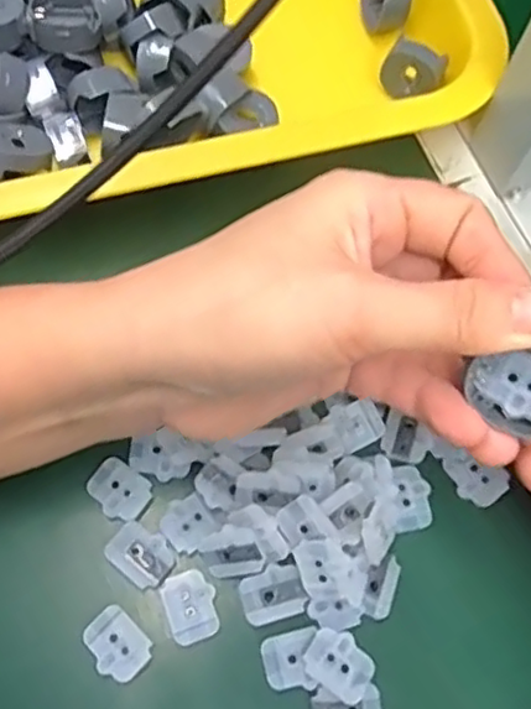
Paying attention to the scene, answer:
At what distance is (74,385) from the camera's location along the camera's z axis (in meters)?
0.201

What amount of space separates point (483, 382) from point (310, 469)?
7.2 cm

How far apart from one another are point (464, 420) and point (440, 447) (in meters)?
0.070

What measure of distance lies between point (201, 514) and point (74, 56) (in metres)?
0.186

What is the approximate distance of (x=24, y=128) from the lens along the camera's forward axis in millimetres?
284

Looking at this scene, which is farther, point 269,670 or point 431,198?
point 269,670

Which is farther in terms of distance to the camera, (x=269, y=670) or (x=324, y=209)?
(x=269, y=670)

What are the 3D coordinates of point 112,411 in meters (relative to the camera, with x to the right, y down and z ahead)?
(-0.043, 0.016, 0.209)

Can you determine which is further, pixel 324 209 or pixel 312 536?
pixel 312 536

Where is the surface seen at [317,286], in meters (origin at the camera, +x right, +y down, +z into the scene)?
(0.013, -0.017, 0.187)

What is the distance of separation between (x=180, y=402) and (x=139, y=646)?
0.295 feet

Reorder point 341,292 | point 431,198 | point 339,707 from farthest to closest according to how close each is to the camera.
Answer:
point 339,707
point 431,198
point 341,292

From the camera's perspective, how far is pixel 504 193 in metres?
0.319

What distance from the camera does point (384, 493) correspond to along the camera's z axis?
0.855 feet

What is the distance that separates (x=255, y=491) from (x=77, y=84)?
17.4cm

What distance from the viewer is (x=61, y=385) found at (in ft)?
0.657

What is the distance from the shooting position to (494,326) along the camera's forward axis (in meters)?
0.194

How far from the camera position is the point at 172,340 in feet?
0.624

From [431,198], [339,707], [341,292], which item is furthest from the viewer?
[339,707]

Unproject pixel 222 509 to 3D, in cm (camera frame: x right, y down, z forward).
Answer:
(-1.5, 5.2, 25.9)

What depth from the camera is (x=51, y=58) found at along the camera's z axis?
0.299m

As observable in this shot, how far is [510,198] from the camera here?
319mm

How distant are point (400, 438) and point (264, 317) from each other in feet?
0.354
